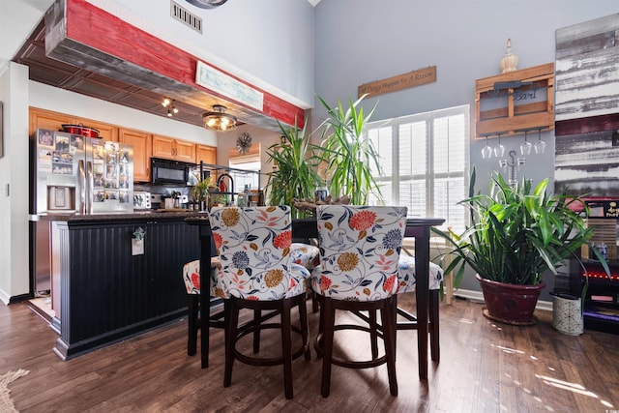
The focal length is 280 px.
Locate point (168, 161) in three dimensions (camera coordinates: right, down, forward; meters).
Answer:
(-2.52, -0.82, 5.05)

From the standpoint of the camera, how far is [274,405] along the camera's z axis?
1357 mm

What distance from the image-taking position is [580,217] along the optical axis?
225cm

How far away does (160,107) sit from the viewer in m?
4.54

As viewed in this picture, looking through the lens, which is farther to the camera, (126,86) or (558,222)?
(126,86)

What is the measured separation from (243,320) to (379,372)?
1260mm

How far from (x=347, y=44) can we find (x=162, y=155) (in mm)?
3579

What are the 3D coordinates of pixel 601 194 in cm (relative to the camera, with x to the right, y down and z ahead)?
(256, -10, 248)

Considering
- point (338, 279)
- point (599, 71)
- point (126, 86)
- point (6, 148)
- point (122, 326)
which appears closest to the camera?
point (338, 279)

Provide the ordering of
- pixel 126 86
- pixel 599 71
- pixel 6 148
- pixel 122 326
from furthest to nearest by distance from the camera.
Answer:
pixel 126 86 > pixel 6 148 > pixel 599 71 > pixel 122 326

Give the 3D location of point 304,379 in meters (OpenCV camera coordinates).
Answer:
(-0.03, 0.97, 1.57)

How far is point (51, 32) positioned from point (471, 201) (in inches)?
141

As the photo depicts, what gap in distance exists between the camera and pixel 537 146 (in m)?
2.71

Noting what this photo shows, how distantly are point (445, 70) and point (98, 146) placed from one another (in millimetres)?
4386

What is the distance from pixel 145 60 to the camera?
2332mm

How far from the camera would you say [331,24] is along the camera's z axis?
412 centimetres

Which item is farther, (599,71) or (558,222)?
(599,71)

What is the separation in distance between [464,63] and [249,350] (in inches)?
137

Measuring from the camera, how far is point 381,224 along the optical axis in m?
1.32

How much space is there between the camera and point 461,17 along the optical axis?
10.1 feet

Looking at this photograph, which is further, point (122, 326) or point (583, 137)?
point (583, 137)

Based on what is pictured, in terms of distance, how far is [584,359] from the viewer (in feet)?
5.78

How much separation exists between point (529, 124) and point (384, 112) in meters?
1.51
